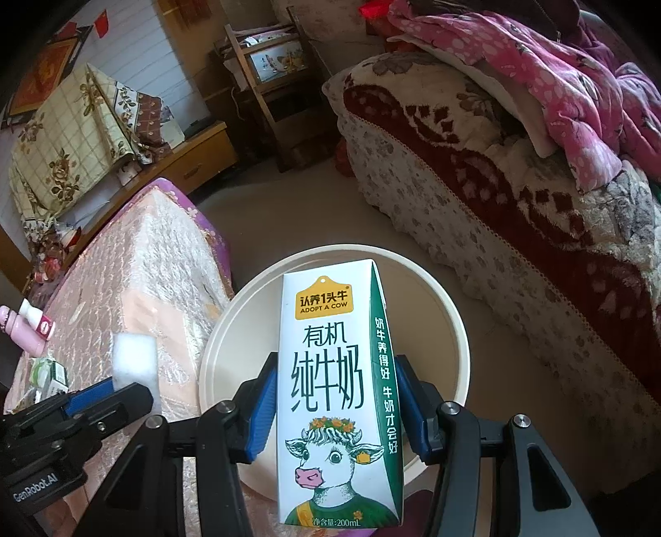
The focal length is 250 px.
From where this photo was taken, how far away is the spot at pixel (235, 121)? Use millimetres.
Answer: 1227 mm.
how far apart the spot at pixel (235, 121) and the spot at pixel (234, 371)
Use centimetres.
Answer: 157.3 cm.
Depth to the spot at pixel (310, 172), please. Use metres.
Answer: 1.157 m.
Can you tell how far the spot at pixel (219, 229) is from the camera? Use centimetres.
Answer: 110.9 cm.
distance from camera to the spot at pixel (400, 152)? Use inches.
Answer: 18.1 in.
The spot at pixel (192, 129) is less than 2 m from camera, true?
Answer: Yes.
